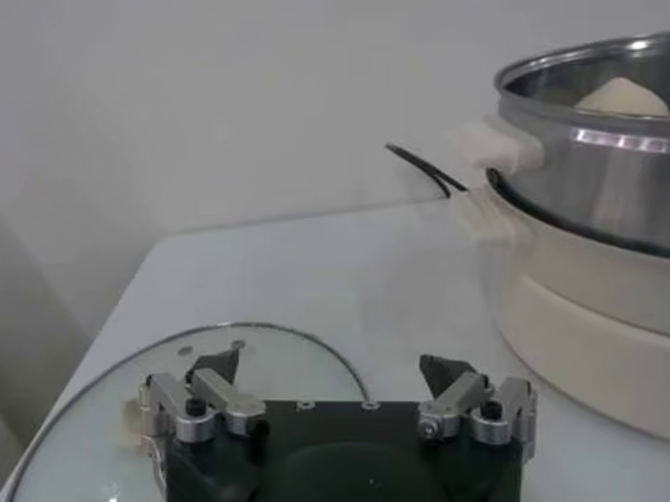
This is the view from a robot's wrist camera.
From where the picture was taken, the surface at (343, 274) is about 21 inches away.
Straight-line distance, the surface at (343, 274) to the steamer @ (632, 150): 13 inches.
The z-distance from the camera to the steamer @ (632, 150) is 10 inches.
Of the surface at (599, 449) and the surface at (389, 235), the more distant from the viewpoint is the surface at (389, 235).
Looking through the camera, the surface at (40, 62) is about 22 inches away.
